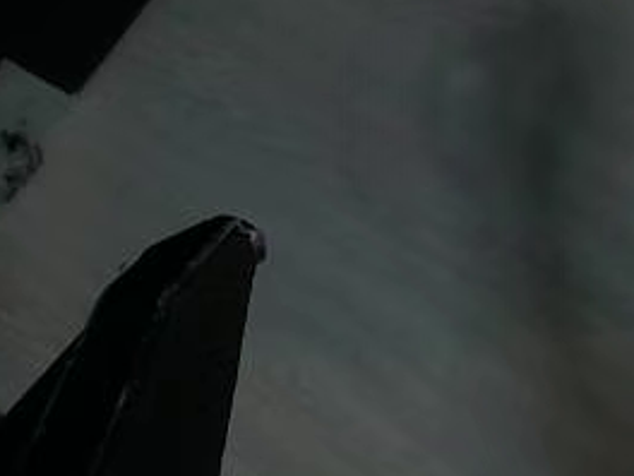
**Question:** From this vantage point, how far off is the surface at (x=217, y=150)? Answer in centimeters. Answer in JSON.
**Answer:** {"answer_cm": 85.7}

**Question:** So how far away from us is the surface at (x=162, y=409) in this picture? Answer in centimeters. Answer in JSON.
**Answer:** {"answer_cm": 8.5}

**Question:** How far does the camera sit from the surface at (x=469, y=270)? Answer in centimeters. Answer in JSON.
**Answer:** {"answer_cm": 77.1}

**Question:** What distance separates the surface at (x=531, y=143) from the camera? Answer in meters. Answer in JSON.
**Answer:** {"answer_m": 0.780}

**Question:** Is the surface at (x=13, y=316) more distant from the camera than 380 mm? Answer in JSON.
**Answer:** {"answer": true}

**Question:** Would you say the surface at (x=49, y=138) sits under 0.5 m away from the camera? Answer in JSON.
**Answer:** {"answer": false}

